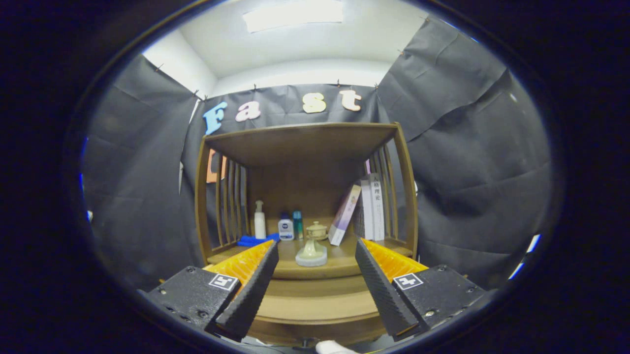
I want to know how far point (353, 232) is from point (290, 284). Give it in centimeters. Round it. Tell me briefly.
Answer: A straight line from point (353, 232) to point (290, 284) would be 41 centimeters long.
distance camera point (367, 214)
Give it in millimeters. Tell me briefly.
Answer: From the lens, point (367, 214) is about 501 millimeters away.
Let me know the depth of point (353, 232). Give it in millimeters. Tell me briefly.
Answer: Point (353, 232) appears at a camera distance of 640 millimeters.
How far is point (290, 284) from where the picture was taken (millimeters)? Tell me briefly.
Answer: The distance from the camera to point (290, 284) is 289 millimeters.
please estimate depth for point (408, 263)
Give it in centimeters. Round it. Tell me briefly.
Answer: The distance between the lens and point (408, 263) is 8 centimeters.
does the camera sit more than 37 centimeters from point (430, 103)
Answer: Yes
